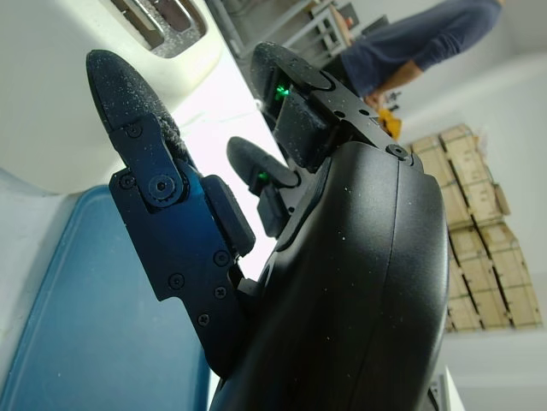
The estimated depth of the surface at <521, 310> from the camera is 9.2 ft.
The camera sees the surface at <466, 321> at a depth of 10.1 ft.
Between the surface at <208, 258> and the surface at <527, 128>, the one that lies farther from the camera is the surface at <527, 128>.
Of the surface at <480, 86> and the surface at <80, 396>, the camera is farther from the surface at <480, 86>.
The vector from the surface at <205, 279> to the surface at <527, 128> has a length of 13.0 ft.
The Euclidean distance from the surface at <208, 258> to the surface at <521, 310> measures 13.8 ft.
